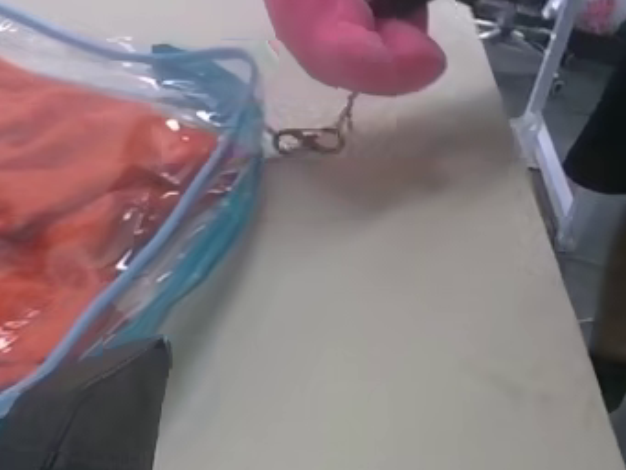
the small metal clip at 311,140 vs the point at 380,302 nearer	The point at 380,302.
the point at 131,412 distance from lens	8.5 centimeters.
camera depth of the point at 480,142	37.9 centimeters.
